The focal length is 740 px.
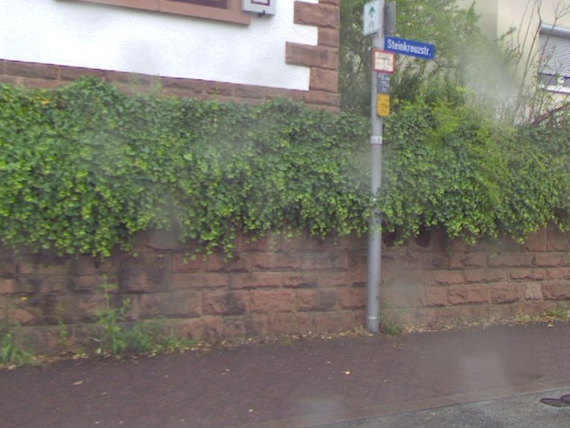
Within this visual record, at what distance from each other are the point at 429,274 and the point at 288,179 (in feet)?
6.28

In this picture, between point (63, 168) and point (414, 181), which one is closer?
point (63, 168)

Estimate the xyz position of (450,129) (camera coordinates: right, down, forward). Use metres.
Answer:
(1.76, -0.88, 7.98)

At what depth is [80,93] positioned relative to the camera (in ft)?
19.7

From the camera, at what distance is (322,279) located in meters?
7.04

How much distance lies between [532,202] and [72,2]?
5449mm

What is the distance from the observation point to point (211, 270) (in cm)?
648

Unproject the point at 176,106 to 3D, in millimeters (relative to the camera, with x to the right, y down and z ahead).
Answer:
(-970, -911, 6443)

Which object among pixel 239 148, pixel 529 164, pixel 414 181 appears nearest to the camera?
pixel 239 148

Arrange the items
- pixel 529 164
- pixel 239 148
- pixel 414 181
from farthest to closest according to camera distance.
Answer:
pixel 529 164 > pixel 414 181 > pixel 239 148

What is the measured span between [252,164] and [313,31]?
10.6 feet

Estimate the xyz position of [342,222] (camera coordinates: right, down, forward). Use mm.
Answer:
(548, 78, 7220)

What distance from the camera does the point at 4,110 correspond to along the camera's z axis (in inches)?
219

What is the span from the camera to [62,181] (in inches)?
225

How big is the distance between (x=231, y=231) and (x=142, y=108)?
1.31 meters

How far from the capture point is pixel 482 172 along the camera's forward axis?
25.8 ft

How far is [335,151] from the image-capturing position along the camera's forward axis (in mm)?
7037

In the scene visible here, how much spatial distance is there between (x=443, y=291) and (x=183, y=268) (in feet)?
9.56

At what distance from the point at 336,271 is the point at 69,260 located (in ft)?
8.44

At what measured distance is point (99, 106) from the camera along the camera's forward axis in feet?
19.7

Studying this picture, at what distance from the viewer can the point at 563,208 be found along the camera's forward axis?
8.68 metres

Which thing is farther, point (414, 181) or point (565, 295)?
point (565, 295)

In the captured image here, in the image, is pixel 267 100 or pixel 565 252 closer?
pixel 267 100
